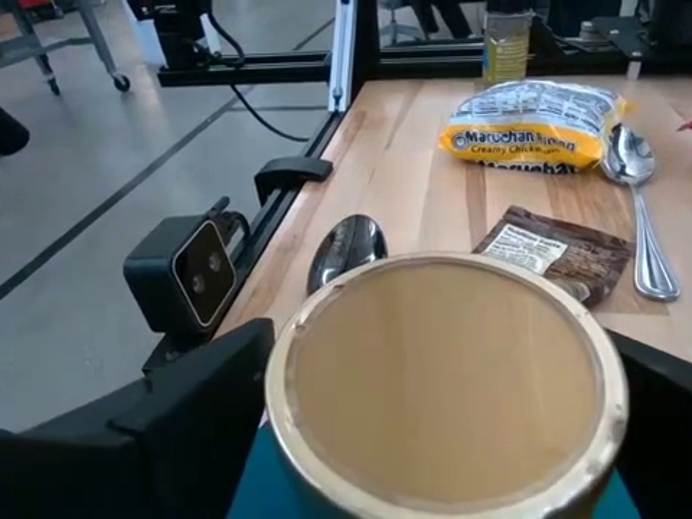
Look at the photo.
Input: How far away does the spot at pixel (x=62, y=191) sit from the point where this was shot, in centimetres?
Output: It's about 241.9 centimetres away.
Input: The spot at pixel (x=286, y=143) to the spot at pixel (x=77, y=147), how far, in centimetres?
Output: My estimate is 128.0 centimetres.
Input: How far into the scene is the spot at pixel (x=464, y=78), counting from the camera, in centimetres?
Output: Close to 55.4 centimetres.
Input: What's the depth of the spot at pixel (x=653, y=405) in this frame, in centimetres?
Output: About 7.5 centimetres from the camera.
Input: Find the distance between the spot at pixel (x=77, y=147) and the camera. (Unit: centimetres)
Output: I'd estimate 287.6 centimetres.
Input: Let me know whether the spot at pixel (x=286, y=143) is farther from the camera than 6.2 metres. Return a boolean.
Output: false
